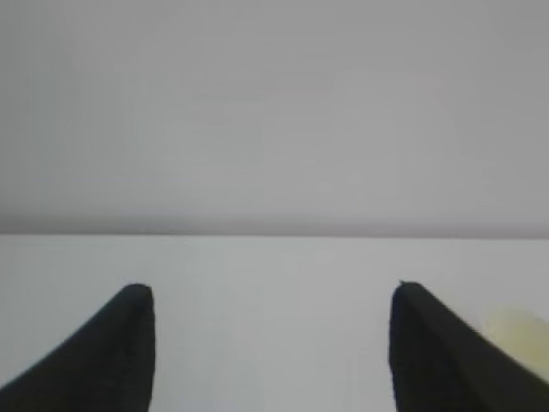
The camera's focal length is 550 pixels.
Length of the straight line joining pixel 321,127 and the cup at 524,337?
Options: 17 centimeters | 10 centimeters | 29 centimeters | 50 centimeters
29 centimeters
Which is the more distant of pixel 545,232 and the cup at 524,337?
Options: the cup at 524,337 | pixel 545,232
pixel 545,232
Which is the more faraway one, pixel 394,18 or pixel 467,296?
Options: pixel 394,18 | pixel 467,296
pixel 467,296
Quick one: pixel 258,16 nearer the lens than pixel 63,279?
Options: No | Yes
Yes
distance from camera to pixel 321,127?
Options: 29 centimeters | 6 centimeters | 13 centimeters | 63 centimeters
63 centimeters
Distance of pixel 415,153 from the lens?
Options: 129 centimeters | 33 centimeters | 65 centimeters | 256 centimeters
65 centimeters
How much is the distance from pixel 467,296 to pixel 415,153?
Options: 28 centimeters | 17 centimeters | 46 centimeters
17 centimeters
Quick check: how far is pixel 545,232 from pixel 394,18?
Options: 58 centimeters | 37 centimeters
37 centimeters
